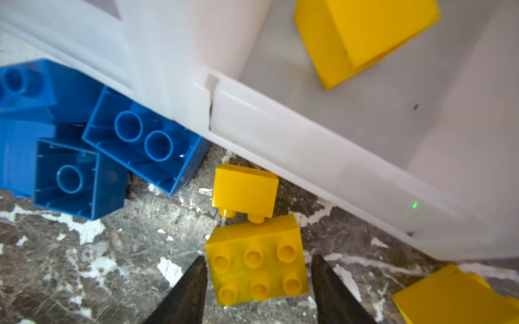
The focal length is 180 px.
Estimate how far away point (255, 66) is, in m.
0.094
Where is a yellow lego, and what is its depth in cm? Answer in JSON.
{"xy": [255, 253], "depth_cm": 8.9}
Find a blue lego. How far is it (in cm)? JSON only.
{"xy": [159, 150], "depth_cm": 8.7}
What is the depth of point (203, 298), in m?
0.088
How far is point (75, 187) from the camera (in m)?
0.091
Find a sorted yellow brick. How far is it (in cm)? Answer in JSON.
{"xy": [352, 31], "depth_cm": 6.2}
